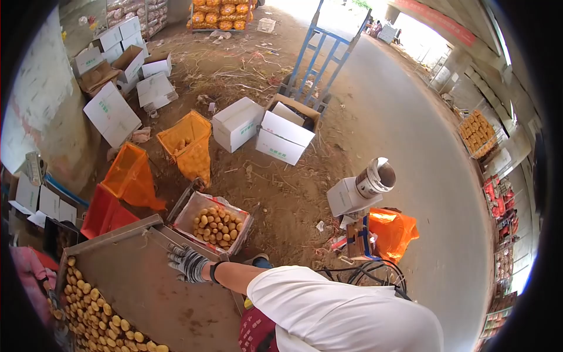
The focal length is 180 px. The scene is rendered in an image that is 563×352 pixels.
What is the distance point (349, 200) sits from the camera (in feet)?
4.163

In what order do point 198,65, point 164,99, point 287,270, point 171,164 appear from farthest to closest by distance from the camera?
1. point 198,65
2. point 164,99
3. point 171,164
4. point 287,270

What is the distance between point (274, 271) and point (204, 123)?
925mm

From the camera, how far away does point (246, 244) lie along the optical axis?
124.5cm

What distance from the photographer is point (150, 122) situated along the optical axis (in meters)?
1.541

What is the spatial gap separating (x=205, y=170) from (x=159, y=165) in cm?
53.8

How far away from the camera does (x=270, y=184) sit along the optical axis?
1502mm

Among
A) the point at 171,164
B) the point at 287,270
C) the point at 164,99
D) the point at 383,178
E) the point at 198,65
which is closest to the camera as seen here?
the point at 287,270

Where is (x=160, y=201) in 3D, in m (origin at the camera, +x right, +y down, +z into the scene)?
(-0.845, 0.205, 1.137)

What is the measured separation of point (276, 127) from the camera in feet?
4.269

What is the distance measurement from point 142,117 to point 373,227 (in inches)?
93.88

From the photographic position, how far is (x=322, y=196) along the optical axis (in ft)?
5.081

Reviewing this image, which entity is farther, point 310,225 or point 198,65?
point 198,65

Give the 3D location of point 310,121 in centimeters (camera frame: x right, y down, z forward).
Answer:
(29.5, -42.4, 139.0)

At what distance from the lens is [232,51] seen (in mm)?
2372

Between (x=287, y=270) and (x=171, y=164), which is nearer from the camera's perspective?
(x=287, y=270)

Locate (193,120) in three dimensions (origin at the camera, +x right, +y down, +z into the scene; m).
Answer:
(-0.506, -0.343, 1.020)

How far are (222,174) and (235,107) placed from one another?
57.3cm

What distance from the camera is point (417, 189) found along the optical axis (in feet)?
6.446

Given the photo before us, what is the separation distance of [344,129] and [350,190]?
1074 mm

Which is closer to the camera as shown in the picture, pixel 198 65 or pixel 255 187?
pixel 255 187

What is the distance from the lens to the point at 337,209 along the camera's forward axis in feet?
4.540

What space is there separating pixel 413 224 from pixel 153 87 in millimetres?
2892
